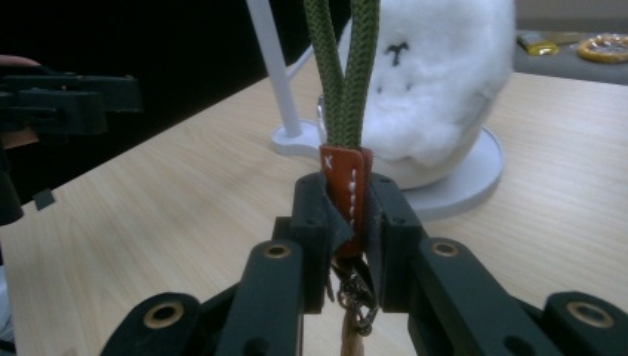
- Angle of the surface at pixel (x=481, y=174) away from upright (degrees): 89
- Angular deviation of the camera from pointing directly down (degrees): 52
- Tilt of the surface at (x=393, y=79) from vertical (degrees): 31
